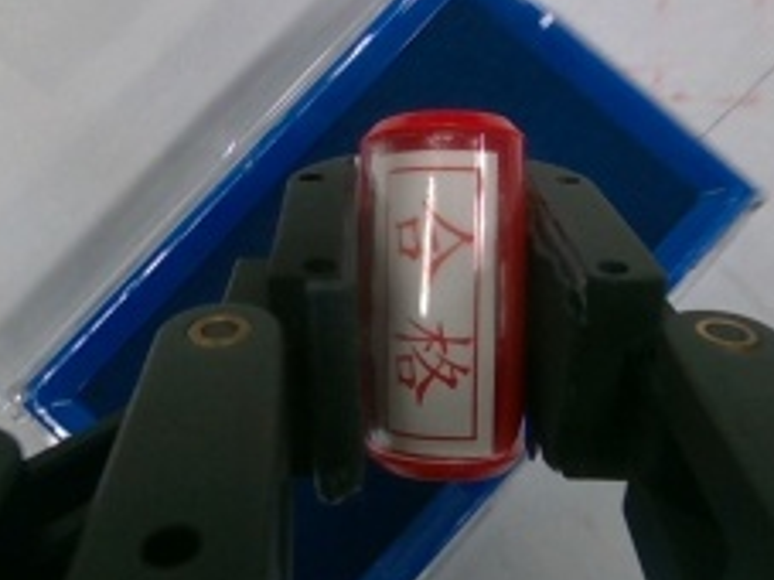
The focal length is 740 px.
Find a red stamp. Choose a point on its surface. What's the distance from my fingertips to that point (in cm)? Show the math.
Where the fingertips would meet: pixel (414, 261), depth: about 10.8 cm
Red stamp: pixel (438, 308), depth: about 9.6 cm
Ahead = object depth - fingertip depth = 9.6 - 10.8 = -1.2 cm
Right of the fingertips: about 0.3 cm
Down from the fingertips: about 0.7 cm
Straight-line distance = sqrt(ahead^2 + right^2 + down^2) = sqrt((-1.2)^2 + 0.3^2 + 0.7^2) = 1.4 cm
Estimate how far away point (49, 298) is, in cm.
16.5
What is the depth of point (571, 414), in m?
0.088
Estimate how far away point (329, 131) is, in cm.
15.3
